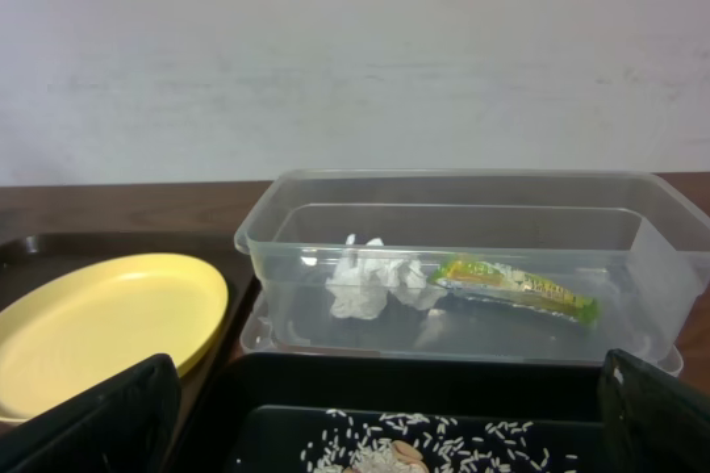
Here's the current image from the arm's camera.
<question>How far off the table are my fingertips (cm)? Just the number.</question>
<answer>16.8</answer>
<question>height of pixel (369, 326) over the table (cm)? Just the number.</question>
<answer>2.8</answer>
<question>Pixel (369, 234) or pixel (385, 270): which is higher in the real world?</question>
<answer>pixel (385, 270)</answer>
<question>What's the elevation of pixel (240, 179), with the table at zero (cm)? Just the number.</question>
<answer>0.0</answer>
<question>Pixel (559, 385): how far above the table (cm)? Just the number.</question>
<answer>3.0</answer>
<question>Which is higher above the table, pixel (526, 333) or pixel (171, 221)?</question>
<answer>pixel (526, 333)</answer>
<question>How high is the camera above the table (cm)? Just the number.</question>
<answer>24.6</answer>
